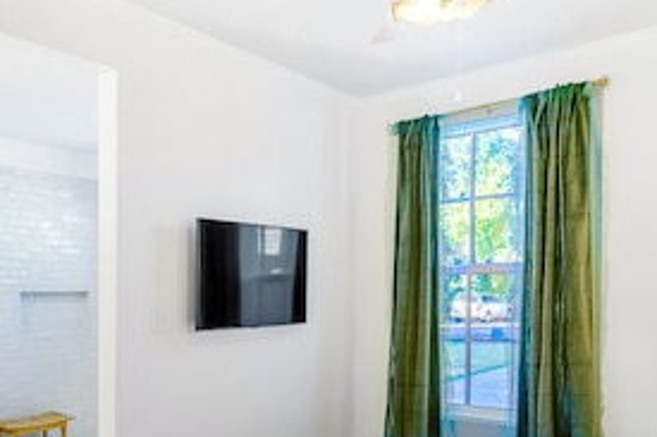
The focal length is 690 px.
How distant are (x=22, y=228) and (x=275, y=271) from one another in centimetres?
231

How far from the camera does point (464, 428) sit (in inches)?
151

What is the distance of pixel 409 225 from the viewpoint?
3.96 metres

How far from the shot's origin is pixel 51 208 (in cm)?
500

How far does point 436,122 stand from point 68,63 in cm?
209

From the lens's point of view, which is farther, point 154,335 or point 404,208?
point 404,208

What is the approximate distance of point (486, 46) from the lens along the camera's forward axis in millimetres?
3642

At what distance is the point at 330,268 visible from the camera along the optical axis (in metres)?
4.19

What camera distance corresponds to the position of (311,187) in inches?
160

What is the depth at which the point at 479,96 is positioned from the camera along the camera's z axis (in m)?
3.98

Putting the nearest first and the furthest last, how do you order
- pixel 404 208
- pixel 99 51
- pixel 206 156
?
pixel 99 51
pixel 206 156
pixel 404 208

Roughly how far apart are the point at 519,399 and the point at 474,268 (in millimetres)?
712

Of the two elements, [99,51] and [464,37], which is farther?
[464,37]

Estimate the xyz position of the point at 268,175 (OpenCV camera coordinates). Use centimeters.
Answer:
(-34, -23, 372)

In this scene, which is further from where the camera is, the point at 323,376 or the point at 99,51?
the point at 323,376

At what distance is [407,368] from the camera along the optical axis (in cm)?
390

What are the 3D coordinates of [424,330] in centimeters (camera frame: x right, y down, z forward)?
(49, 62, 387)

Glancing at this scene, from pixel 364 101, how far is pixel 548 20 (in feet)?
4.16

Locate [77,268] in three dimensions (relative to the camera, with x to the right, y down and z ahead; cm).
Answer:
(-202, 40, 522)

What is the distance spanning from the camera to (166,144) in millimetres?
3055

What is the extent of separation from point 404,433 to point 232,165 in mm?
1770

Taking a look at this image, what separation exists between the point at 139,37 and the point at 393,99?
178cm

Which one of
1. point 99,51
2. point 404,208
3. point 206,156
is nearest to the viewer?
point 99,51
